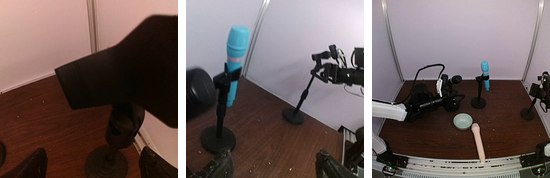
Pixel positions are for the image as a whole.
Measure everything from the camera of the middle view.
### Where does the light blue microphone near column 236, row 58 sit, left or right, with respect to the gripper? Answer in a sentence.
That's left.

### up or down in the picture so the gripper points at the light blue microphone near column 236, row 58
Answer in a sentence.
It has to go up to point at the light blue microphone near column 236, row 58.

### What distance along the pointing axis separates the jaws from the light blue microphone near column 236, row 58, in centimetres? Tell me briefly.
The light blue microphone near column 236, row 58: 19.5 centimetres.

